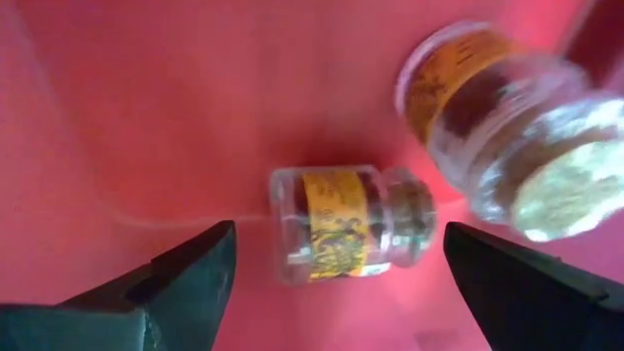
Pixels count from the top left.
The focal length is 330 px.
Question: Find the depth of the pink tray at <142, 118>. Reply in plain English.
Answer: The range from the camera to the pink tray at <142, 118> is 10.3 cm.

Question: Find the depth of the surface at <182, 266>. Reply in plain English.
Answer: The range from the camera to the surface at <182, 266> is 7.2 cm.

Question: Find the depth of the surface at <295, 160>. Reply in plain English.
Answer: The range from the camera to the surface at <295, 160> is 12.5 cm.

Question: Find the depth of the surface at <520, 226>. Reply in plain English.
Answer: The range from the camera to the surface at <520, 226> is 8.3 cm.

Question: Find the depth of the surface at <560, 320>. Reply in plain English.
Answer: The range from the camera to the surface at <560, 320> is 6.5 cm.

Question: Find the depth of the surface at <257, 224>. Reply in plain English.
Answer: The range from the camera to the surface at <257, 224> is 14.0 cm.

